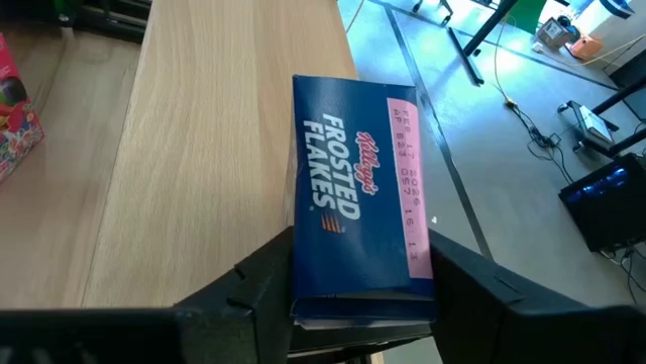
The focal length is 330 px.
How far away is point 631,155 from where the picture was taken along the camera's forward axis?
6.723 feet

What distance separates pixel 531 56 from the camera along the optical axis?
3714mm

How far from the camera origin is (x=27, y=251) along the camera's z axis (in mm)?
276

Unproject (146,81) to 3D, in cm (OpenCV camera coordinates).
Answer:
(-13.2, -7.3, 23.5)

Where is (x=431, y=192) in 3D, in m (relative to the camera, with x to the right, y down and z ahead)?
(0.574, 0.061, 1.852)

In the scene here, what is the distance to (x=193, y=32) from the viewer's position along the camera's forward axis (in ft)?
0.923

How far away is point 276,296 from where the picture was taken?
0.073m

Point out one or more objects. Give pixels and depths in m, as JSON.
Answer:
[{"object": "shelf board", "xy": [193, 152], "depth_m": 0.220}, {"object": "blue box", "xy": [358, 218], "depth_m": 0.084}]

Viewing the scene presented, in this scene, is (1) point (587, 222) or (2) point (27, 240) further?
(1) point (587, 222)

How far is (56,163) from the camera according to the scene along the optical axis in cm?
32.1

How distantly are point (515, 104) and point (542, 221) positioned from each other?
1.216 m

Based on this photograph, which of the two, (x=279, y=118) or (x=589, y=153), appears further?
(x=589, y=153)

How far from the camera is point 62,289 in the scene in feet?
0.889

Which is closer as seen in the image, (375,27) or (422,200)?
(422,200)

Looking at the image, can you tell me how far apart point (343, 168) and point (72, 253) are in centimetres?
31.3

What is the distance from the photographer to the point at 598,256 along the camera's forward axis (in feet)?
7.046

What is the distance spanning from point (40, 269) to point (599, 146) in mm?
3654

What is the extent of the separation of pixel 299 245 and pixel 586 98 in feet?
15.523
